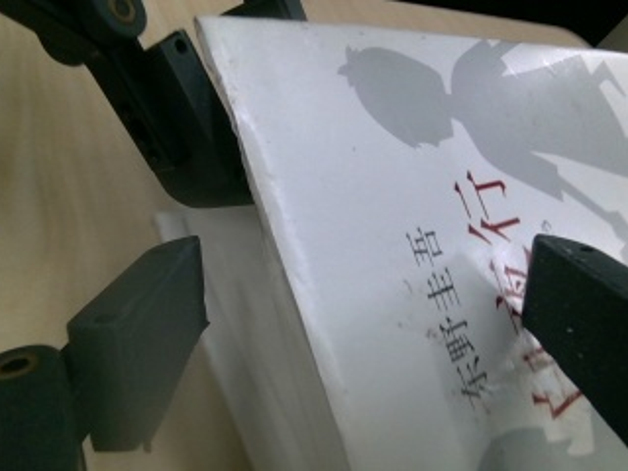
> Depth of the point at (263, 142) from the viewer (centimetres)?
8.5 cm
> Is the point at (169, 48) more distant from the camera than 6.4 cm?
yes
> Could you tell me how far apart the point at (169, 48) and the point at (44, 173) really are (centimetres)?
9.5 cm
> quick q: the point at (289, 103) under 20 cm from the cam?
yes
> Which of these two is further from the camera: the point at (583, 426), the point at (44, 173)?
the point at (44, 173)
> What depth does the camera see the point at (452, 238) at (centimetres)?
9.8 cm
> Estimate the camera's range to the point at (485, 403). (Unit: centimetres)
8.9 cm
